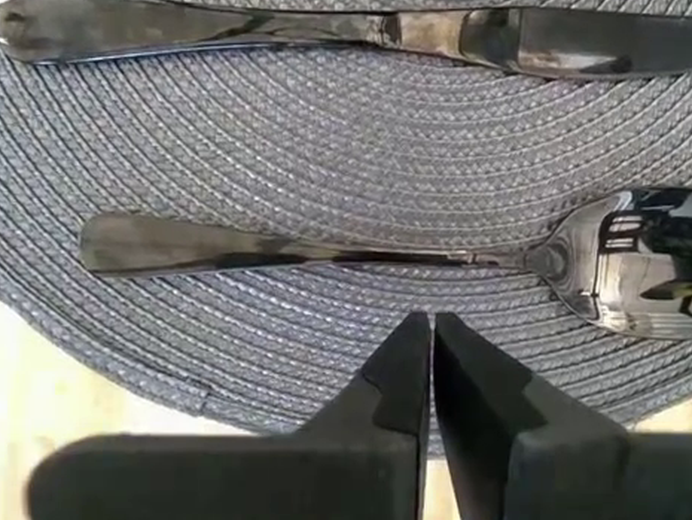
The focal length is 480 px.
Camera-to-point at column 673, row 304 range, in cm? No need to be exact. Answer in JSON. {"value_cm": 12}
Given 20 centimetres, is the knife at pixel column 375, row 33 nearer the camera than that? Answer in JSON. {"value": true}
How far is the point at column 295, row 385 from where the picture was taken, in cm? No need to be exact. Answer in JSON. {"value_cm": 15}
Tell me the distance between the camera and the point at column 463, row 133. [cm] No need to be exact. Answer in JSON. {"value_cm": 14}
